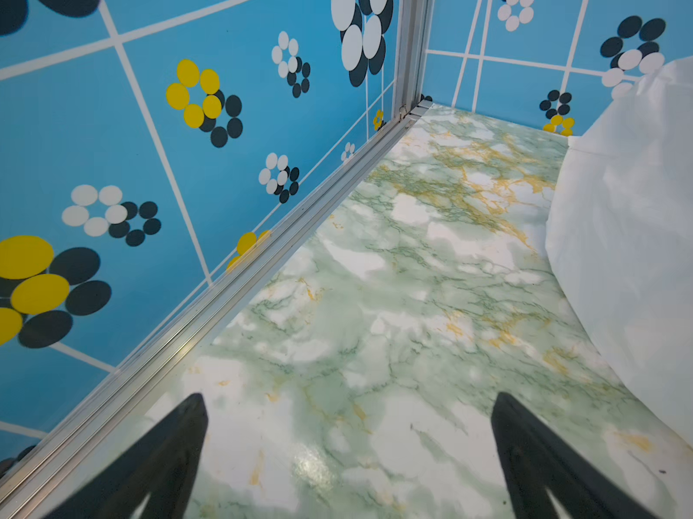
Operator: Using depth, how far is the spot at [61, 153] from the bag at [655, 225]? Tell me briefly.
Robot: Roughly 36.0 cm.
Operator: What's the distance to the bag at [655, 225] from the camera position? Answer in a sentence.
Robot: It's 17.5 cm away.
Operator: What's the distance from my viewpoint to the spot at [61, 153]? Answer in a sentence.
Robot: The depth is 17.0 cm.
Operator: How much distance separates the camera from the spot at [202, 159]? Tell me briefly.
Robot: 25.0 cm.
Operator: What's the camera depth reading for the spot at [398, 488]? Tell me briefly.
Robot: Close to 18.1 cm.
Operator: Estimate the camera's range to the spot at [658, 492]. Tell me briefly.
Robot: Estimated at 17.4 cm.
